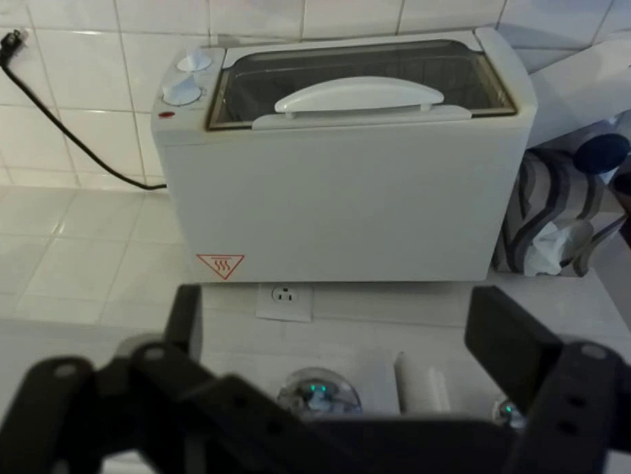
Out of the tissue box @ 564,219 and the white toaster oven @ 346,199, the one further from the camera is the tissue box.
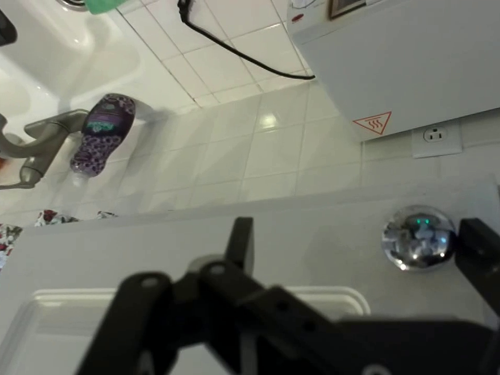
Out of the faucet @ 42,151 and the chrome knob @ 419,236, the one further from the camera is the faucet.
